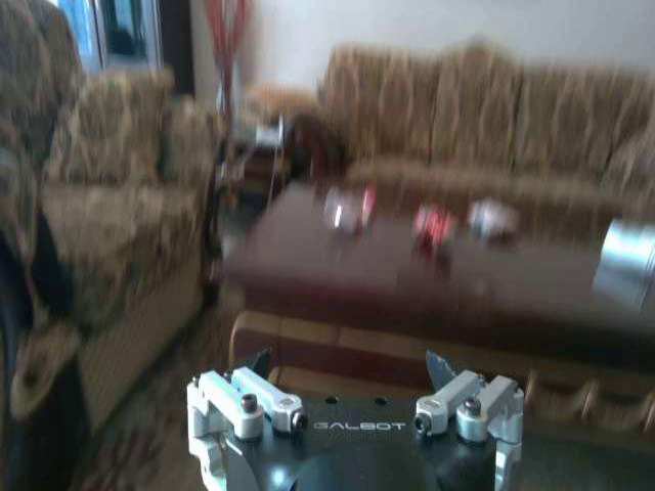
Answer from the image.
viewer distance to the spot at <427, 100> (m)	2.22
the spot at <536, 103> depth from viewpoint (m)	2.11
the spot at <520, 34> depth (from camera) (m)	2.32
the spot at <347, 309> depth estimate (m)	0.62
